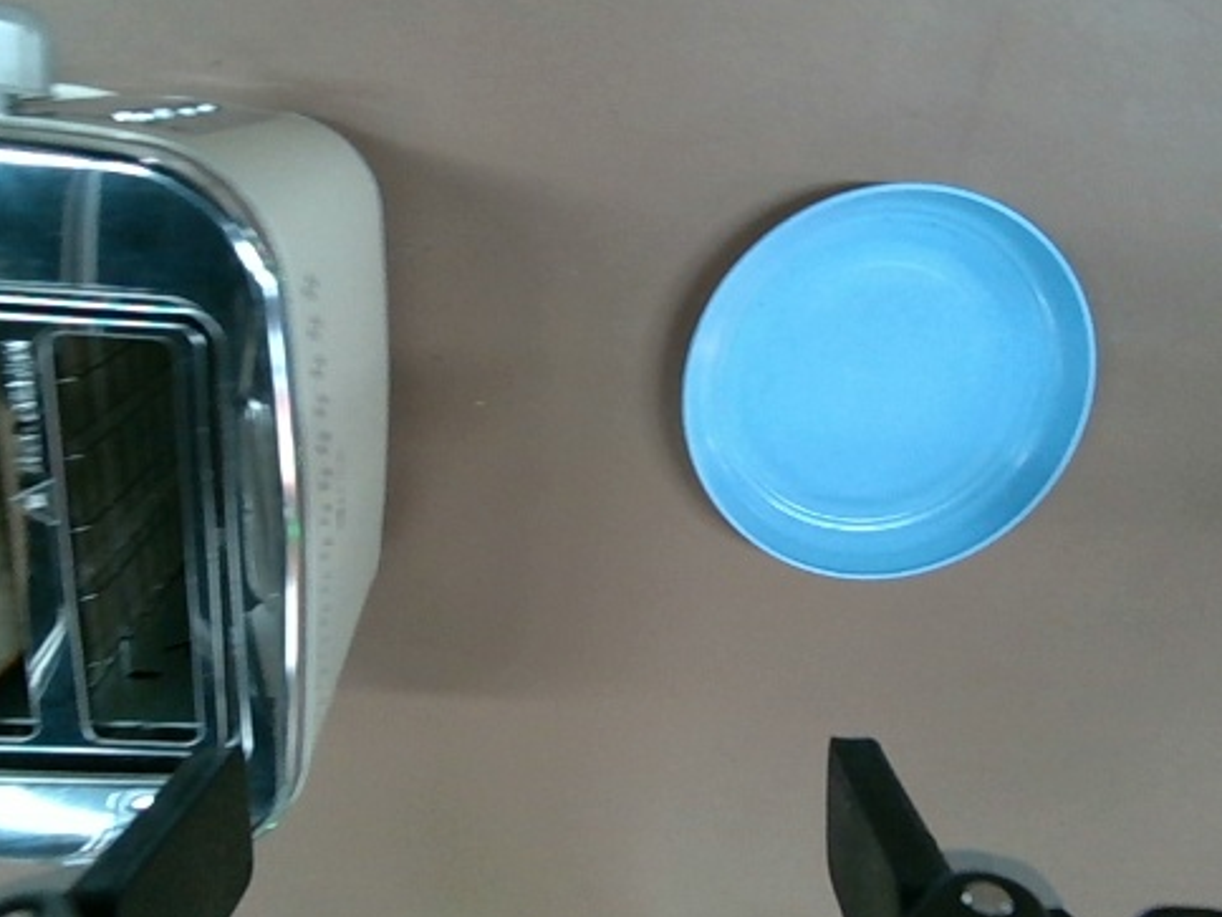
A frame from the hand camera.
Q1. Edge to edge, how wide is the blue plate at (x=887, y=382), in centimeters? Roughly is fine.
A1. 20 cm

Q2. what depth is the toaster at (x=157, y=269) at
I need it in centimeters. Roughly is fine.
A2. 27 cm

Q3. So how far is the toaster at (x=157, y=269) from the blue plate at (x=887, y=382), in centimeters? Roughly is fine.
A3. 34 cm

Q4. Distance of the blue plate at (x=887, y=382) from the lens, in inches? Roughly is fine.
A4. 19 in

